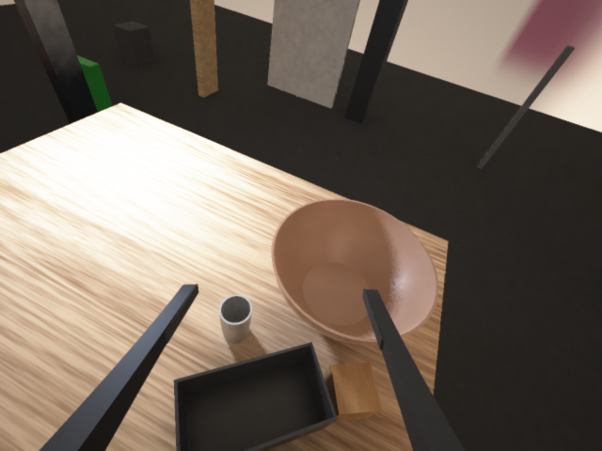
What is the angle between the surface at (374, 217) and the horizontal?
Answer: About 75°.
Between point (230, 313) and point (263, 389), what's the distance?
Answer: About 10.7 cm.
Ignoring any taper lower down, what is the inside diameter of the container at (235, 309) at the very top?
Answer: About 3.6 cm.
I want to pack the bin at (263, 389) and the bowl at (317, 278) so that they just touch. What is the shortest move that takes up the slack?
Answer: About 1.5 cm.
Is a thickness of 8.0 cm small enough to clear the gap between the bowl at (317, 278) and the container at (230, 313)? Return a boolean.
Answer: False
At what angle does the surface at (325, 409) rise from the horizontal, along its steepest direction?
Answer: About 89°.
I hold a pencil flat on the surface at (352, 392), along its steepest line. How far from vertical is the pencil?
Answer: About 90°.
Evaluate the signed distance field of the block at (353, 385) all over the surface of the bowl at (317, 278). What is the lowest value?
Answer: About 2.3 cm.
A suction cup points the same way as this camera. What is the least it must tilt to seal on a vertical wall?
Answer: About 47°.
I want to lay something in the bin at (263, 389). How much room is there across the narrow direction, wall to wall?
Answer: About 7.7 cm.
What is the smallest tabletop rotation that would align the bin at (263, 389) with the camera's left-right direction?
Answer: About 18°.
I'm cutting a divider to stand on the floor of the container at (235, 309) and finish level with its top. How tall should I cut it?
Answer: About 6.8 cm.
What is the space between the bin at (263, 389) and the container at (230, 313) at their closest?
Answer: About 4.2 cm.
